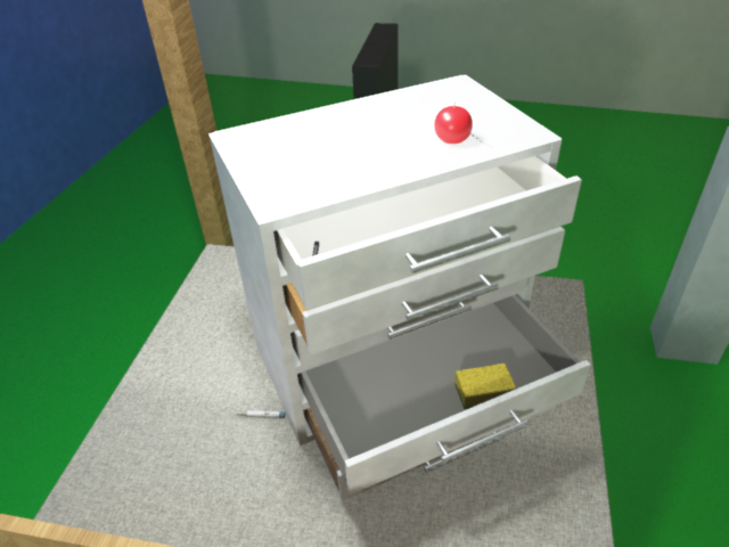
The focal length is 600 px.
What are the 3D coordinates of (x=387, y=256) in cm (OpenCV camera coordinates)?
(3.3, -2.3, 85.0)

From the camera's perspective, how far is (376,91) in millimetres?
2434

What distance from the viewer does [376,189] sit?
2.915 feet

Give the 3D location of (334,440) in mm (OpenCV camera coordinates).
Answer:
(-48, 266, 966)

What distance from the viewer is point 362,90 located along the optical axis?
8.012 feet

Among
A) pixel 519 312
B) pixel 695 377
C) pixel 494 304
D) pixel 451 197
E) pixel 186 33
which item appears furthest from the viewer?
pixel 695 377

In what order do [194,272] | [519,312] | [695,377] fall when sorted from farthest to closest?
[695,377] > [194,272] > [519,312]

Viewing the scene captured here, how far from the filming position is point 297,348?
102.7 centimetres

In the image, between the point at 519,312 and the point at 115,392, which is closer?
the point at 519,312

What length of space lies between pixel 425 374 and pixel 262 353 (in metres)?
0.376

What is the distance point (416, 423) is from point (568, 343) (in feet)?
1.581

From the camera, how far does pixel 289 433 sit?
3.940 feet

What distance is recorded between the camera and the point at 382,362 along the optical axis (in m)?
1.170

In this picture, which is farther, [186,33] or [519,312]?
[186,33]

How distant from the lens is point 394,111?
1.082 meters

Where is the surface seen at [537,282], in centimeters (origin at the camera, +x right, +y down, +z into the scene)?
(43.2, 2.1, 151.5)

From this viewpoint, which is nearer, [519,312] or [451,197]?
[451,197]

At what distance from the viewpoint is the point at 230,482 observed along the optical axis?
3.688 ft

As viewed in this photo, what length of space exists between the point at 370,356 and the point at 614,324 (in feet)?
5.952

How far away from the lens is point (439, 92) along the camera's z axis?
1.133m

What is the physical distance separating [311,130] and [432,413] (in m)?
0.538

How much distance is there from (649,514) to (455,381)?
129.2 centimetres

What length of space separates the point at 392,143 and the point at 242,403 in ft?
2.071
